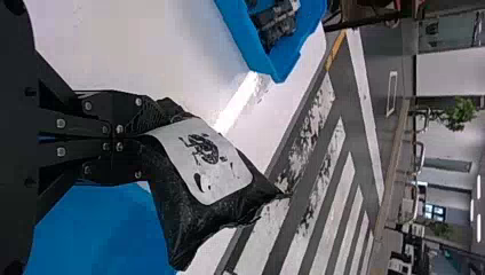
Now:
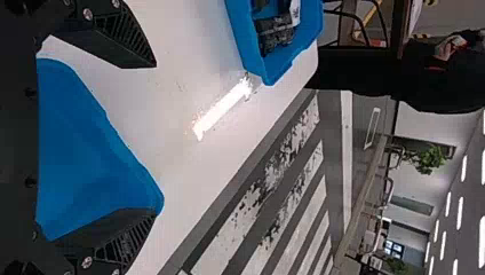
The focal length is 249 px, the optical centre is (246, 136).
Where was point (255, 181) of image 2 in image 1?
[281, 172]
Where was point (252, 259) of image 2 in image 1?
[291, 248]
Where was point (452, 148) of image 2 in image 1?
[483, 98]
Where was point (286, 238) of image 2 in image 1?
[322, 222]
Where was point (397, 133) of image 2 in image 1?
[420, 93]
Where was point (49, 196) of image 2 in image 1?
[77, 252]
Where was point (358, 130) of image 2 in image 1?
[377, 98]
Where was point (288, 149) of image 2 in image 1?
[308, 133]
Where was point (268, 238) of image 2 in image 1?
[303, 225]
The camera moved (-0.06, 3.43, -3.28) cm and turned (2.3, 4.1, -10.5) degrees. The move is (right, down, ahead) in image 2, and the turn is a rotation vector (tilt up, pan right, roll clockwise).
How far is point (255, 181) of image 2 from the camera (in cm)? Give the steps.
Same point in image 1: (281, 172)
Lens distortion: small
Corrected for the turn = (281, 172) rotated by (-2.3, -4.1, 10.5) degrees = (255, 186)
Parallax in y = 186 - 181 = 5 px, too small to triangulate
Depth by eye ≈ 221.7 cm
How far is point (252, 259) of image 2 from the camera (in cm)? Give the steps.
Same point in image 1: (291, 248)
Lens distortion: small
Corrected for the turn = (291, 248) rotated by (-2.3, -4.1, 10.5) degrees = (251, 264)
Parallax in y = 264 - 259 = 5 px, too small to triangulate
Depth by eye ≈ 246.3 cm
